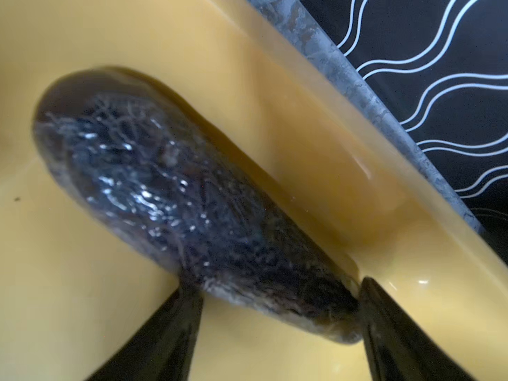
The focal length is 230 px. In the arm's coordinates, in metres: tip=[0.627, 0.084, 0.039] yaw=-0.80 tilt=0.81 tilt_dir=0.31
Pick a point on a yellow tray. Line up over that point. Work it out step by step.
Yellow tray: pixel (57, 288)
Going straight down, the gripper lands at: (279, 292)
Offset right in the image ≈ -0.076 m
Offset up in the image ≈ 0.005 m
Image right, in the arm's axes = (cos(yaw), sin(yaw)) = (cos(-0.80), sin(-0.80)) = (0.697, -0.717)
Image up, in the arm's axes = (-sin(yaw), cos(yaw)) = (0.717, 0.697)
Move = offset right · image right + offset up · image up = -0.076 · (0.697, -0.717) + 0.005 · (0.717, 0.697) = (-0.049, 0.058) m
Goal = tip + move = (0.627, 0.084) + (-0.049, 0.058) = (0.578, 0.142) m
Distance to move = √((-0.049)² + 0.058²) = 0.076 m
Lined up before the move (within 0.02 m)? 0.076 ≥ 0.02, so no
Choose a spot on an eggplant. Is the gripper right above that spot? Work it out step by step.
Eggplant: pixel (174, 194)
Going straight down, the gripper lands at: (279, 292)
Offset right in the image ≈ -0.043 m
Offset up in the image ≈ 0.033 m
Image right, in the arm's axes = (cos(yaw), sin(yaw)) = (cos(-0.80), sin(-0.80)) = (0.697, -0.717)
Image up, in the arm's axes = (-sin(yaw), cos(yaw)) = (0.717, 0.697)
Move = offset right · image right + offset up · image up = -0.043 · (0.697, -0.717) + 0.033 · (0.717, 0.697) = (-0.006, 0.054) m
Goal = tip + move = (0.627, 0.084) + (-0.006, 0.054) = (0.621, 0.138) m
Distance to move = √((-0.006)² + 0.054²) = 0.054 m
Lined up (within 0.02 m)? 0.054 ≥ 0.02, so no
